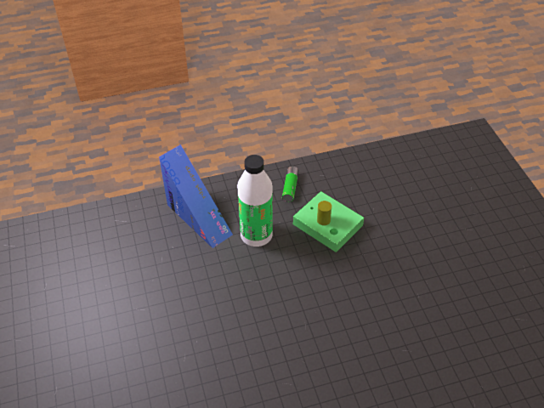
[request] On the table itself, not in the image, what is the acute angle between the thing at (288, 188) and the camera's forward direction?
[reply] about 9°
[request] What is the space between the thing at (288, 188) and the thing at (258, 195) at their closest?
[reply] about 59 mm
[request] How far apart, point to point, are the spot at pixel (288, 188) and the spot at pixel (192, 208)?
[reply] about 181 mm
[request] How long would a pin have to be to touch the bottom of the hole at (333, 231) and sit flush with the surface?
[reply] about 9 mm
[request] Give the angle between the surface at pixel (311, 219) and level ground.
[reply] about 0°
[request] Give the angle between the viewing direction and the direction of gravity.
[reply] about 41°
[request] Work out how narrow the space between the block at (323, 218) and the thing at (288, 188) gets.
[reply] about 31 mm
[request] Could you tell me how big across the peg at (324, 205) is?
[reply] about 24 mm
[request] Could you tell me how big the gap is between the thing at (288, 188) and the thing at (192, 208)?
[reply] about 114 mm
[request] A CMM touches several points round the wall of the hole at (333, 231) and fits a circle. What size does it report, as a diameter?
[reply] about 14 mm
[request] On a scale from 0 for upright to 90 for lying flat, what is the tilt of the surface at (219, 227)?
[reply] about 47°
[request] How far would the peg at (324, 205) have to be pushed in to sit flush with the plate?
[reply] about 37 mm
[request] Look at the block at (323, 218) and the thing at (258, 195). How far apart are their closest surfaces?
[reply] about 39 mm
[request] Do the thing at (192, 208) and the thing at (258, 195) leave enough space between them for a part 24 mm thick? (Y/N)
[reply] N
